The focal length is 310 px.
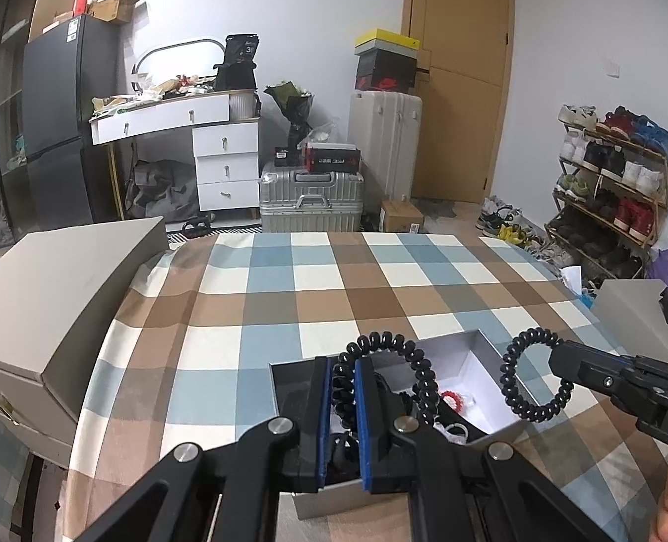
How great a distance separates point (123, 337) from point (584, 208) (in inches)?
70.24

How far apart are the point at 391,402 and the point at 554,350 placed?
110 millimetres

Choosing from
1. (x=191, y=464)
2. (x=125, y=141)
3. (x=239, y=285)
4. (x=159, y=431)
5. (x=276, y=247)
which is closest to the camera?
(x=191, y=464)

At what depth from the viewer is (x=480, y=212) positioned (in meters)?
2.097

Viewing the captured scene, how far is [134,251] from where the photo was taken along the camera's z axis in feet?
1.226

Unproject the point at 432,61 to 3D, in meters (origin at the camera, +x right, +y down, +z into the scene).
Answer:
(0.656, -1.451, 1.653)

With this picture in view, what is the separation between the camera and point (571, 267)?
697 mm

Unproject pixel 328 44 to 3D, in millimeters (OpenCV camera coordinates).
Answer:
(-44, -1410, 1508)

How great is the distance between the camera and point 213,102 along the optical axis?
1239mm

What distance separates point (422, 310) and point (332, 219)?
1089 millimetres

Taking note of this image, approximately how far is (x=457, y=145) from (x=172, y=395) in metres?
2.317

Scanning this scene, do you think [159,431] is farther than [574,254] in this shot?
No

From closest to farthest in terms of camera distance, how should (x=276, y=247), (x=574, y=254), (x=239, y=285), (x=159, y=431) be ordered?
(x=159, y=431), (x=239, y=285), (x=276, y=247), (x=574, y=254)

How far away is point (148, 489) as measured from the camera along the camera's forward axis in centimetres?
4.8

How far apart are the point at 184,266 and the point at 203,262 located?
31 millimetres

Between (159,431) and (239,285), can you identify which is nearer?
(159,431)

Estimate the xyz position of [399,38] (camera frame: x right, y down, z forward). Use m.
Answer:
(0.335, -1.256, 1.256)

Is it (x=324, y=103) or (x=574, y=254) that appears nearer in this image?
(x=574, y=254)

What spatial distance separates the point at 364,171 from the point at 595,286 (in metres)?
1.350

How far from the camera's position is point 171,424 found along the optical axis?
0.207m

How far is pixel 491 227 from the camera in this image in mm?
1643

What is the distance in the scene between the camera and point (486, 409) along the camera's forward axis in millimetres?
225

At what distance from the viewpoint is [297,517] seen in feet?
0.514
